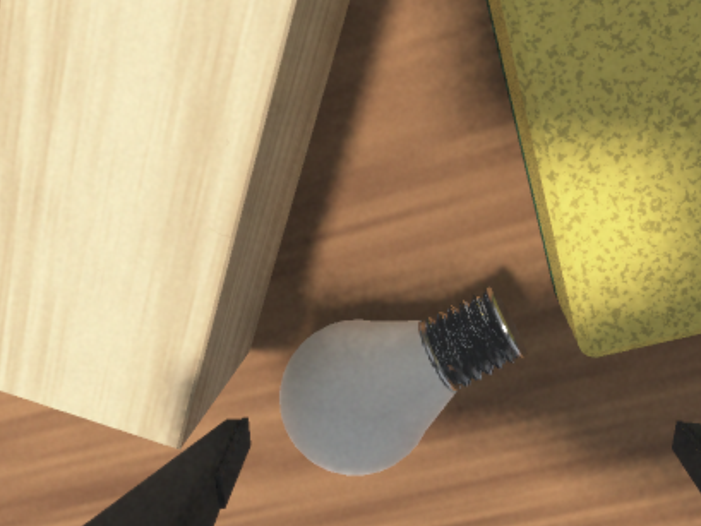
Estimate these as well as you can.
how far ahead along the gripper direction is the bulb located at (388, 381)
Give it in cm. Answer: 0.9 cm
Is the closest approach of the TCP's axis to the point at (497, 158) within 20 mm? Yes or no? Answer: No
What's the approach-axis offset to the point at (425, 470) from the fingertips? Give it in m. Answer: 0.036 m
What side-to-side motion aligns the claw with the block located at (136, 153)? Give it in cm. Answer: 5.2 cm left
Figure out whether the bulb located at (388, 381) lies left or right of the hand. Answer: Left
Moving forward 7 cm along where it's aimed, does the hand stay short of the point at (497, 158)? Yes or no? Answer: No
